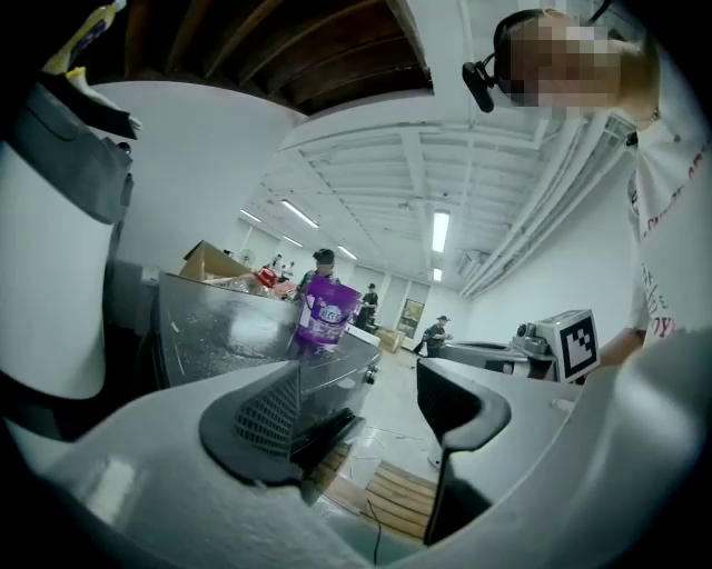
Check if the point at [475, 213] is closer to camera than the point at [308, 178].
[A] No
[B] Yes
B
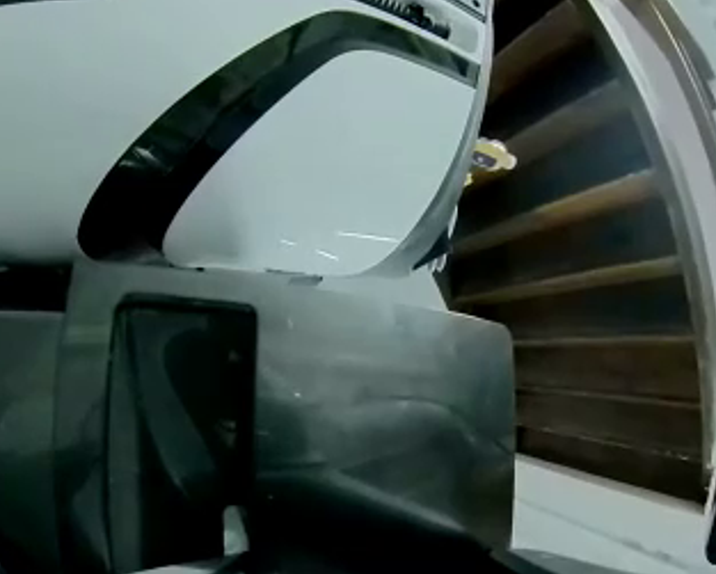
Check if the point at [557, 412] is closer to camera than the point at [410, 115].
[A] Yes
[B] No
B
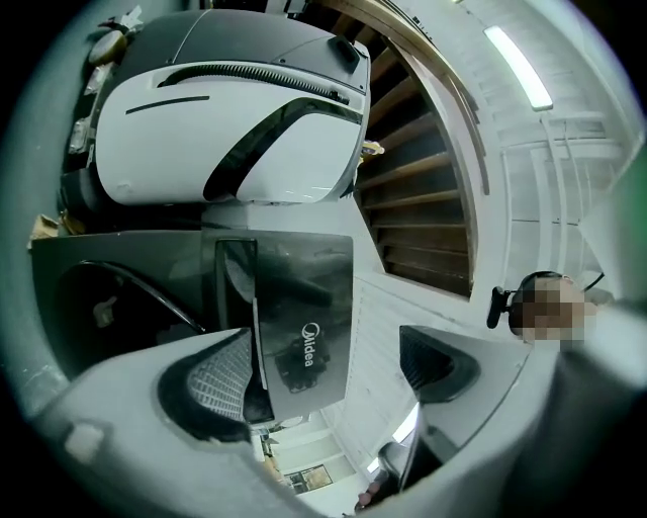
Check if the point at [266, 209] is closer to camera than the point at [398, 312].
[A] Yes
[B] No
A
